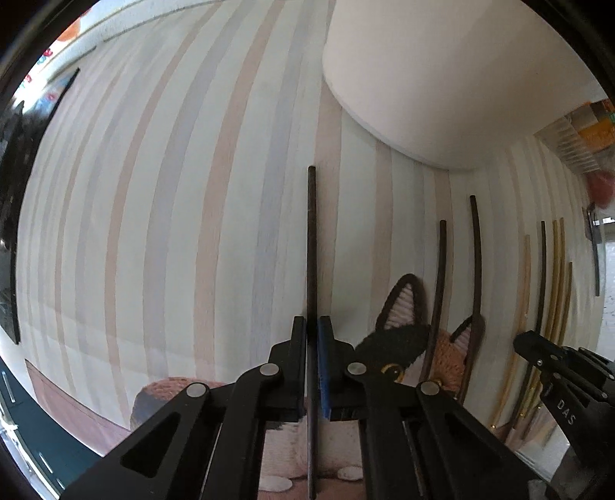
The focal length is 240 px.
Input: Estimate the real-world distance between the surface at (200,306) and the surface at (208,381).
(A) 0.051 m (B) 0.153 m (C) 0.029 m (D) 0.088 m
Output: (A)
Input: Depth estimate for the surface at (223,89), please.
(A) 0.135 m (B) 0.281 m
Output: (A)
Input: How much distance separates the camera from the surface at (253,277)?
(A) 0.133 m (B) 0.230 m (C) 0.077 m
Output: (A)
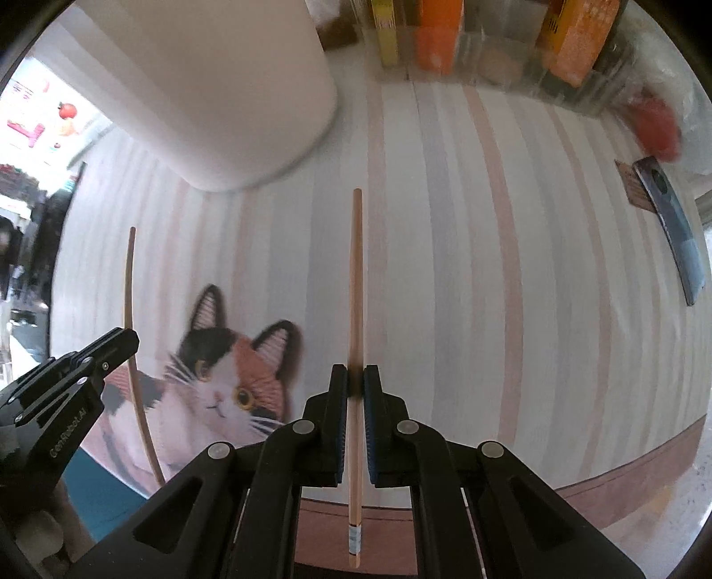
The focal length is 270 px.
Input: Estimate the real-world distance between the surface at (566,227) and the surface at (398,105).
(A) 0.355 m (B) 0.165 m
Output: (B)
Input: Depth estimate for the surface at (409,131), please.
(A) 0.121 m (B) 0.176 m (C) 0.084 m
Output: (B)
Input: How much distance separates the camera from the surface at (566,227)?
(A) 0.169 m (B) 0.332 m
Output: (A)
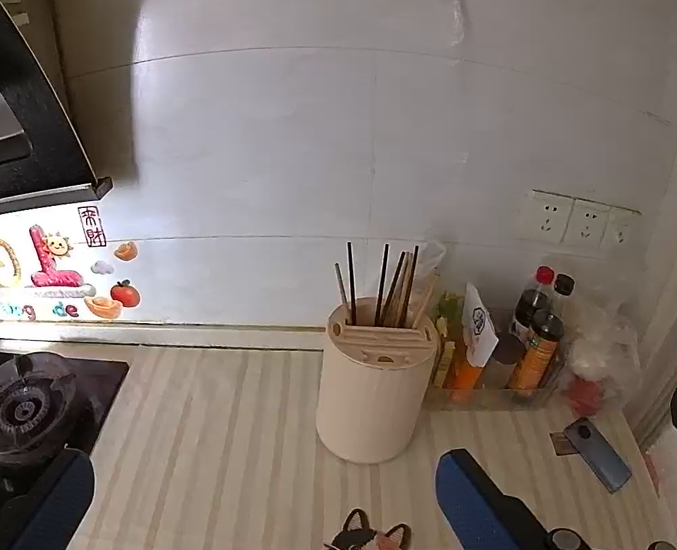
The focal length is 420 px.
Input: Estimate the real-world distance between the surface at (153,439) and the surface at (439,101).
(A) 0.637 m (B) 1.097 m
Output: (A)
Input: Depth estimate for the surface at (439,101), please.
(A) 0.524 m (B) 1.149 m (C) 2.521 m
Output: (A)
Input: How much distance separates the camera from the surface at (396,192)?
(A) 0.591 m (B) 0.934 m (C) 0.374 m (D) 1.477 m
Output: (A)
